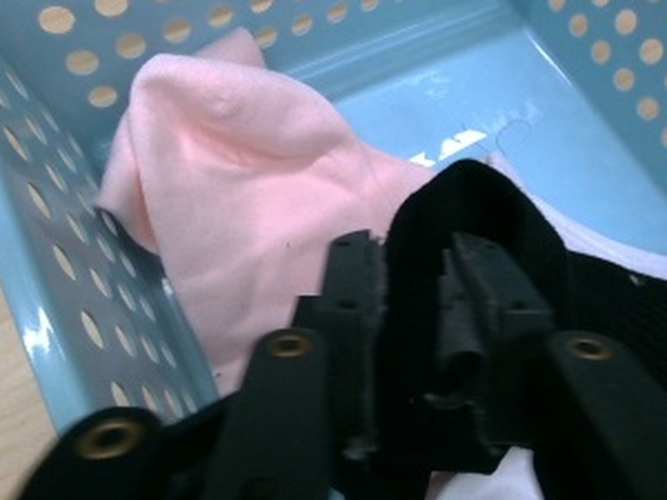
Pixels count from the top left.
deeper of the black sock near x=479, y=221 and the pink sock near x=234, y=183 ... pink sock
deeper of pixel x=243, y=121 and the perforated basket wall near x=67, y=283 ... pixel x=243, y=121
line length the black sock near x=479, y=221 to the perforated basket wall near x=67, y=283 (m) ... 0.08
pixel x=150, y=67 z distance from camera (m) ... 0.14
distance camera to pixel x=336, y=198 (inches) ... 7
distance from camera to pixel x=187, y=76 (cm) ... 15
